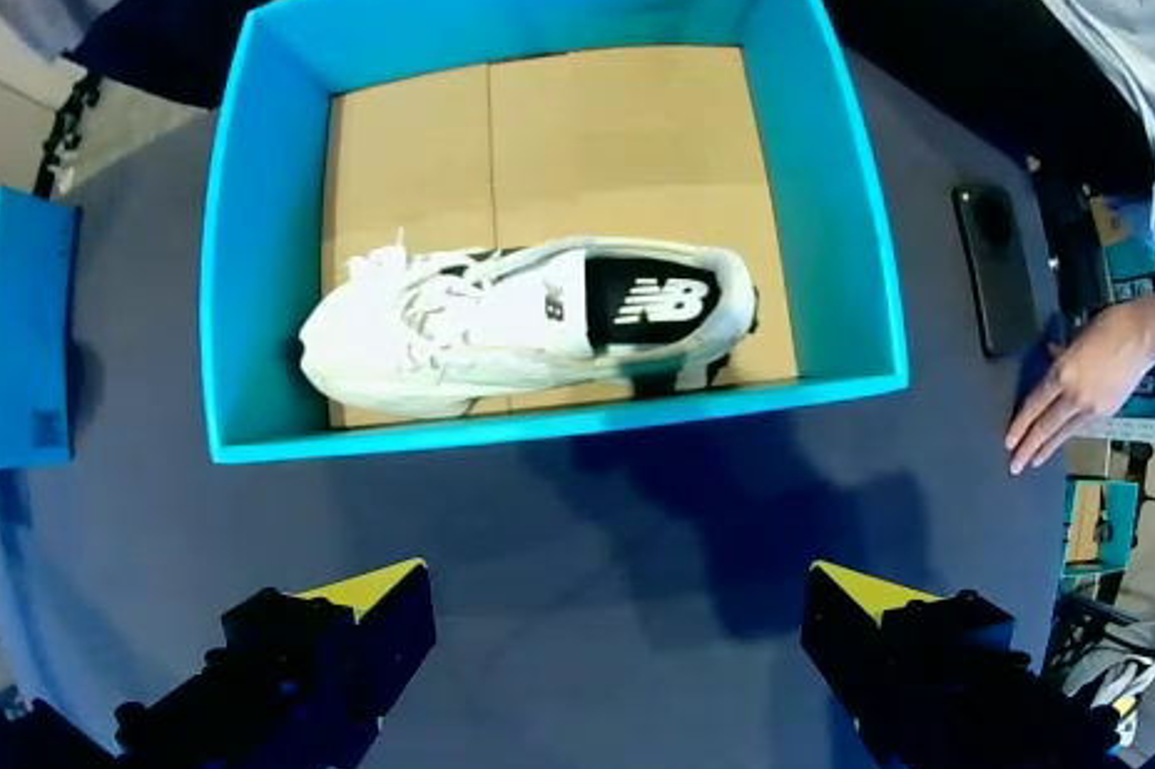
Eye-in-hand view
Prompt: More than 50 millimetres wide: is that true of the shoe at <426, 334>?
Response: yes

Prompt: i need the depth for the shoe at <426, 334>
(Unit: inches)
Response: approx. 10.8 inches

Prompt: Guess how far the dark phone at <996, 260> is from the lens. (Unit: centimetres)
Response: approx. 38.0 centimetres

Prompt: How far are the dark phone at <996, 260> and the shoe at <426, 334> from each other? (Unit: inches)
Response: approx. 18.5 inches

